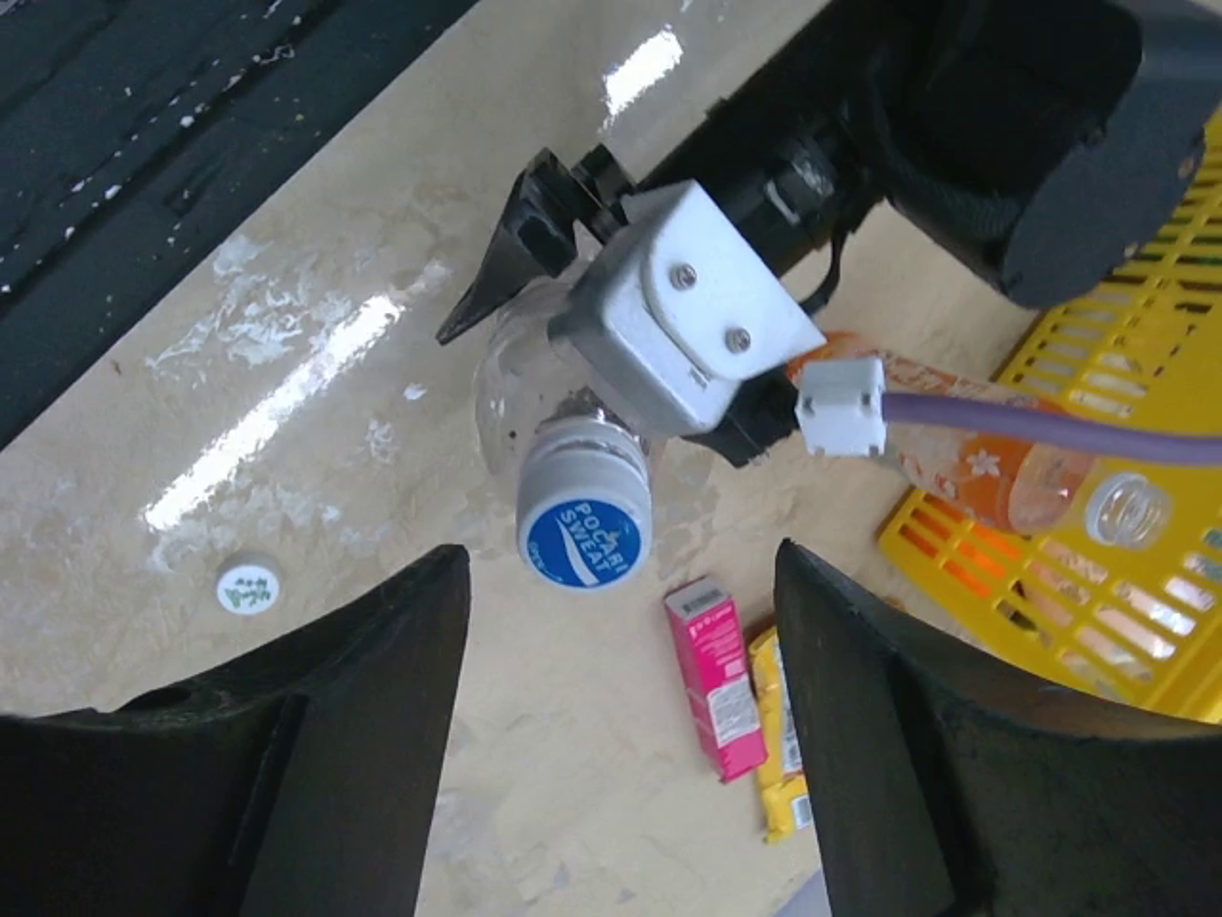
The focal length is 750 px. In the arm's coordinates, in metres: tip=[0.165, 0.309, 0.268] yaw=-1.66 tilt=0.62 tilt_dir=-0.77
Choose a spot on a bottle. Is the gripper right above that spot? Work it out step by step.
Bottle: pixel (562, 457)
Where the gripper would land: (595, 533)
Gap right in the picture ≈ -0.001 m
Gap up in the picture ≈ 0.012 m
Picture right, in the arm's axes = (cos(yaw), sin(yaw)) = (cos(-1.66), sin(-1.66)) = (-0.089, -0.996)
Picture up, in the arm's axes = (-sin(yaw), cos(yaw)) = (0.996, -0.089)
Move = gap right · picture right + gap up · picture up = -0.001 · (-0.089, -0.996) + 0.012 · (0.996, -0.089) = (0.012, 0.000) m
Goal = tip + move = (0.165, 0.309) + (0.012, 0.000) = (0.177, 0.309) m
Length of the move = √(0.012² + 0.000²) = 0.012 m
Lined up (within 0.02 m)? 0.012 < 0.02, so yes
